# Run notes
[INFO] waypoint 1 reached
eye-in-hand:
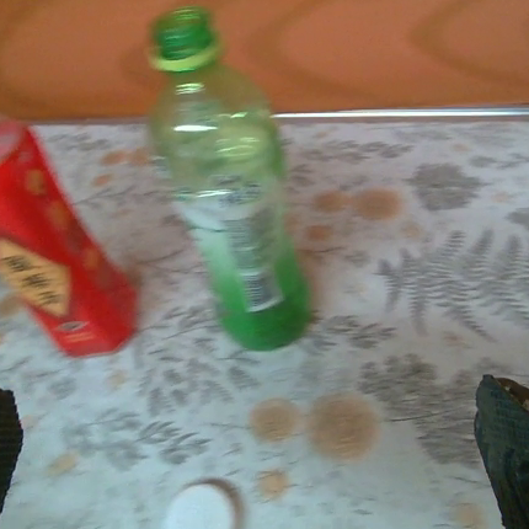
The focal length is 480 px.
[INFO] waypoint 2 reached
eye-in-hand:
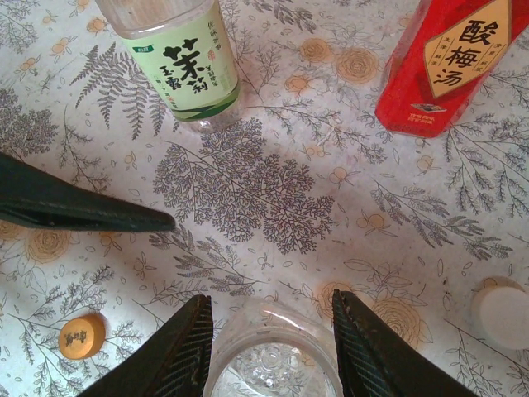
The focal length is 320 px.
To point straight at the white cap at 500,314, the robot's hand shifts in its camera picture down.
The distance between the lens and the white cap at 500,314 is twenty-one centimetres.
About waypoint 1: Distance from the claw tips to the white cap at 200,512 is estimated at twenty centimetres.
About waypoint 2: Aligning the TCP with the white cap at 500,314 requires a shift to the right.
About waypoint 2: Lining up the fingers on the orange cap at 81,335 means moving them fourteen centimetres to the left and twelve centimetres down.
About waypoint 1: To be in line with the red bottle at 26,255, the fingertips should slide twelve centimetres to the left.
